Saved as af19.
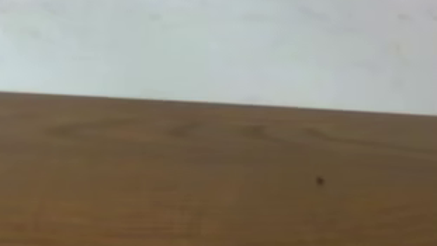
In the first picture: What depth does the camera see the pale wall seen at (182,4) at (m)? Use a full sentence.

From where the picture was taken, the pale wall seen at (182,4) is about 0.569 meters away.

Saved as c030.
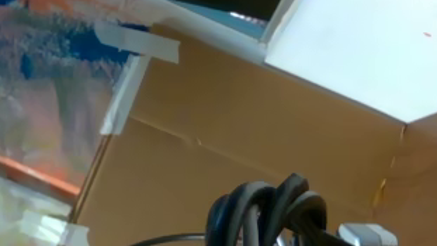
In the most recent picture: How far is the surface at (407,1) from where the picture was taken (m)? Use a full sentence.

The surface at (407,1) appears at a camera distance of 0.640 meters.

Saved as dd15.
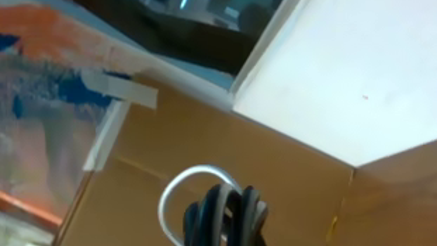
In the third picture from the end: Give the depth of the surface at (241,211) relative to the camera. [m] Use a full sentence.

Measured from the camera, the surface at (241,211) is 0.407 meters away.

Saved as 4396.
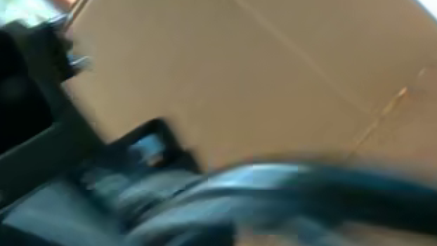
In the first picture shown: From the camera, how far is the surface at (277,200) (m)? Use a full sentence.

From where the picture was taken, the surface at (277,200) is about 0.428 meters away.

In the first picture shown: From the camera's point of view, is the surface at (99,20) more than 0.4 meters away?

yes

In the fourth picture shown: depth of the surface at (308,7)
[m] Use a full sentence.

From where the picture was taken, the surface at (308,7) is about 0.893 meters away.

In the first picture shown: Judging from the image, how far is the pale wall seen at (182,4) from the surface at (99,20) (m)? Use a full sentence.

The segment joining the pale wall seen at (182,4) and the surface at (99,20) has a length of 0.104 meters.

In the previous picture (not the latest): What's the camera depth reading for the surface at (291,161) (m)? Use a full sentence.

Looking through the camera, the surface at (291,161) is about 1.142 meters away.

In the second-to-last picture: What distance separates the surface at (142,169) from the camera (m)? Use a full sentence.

Looking through the camera, the surface at (142,169) is about 1.076 meters away.

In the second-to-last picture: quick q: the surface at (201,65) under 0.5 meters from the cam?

no

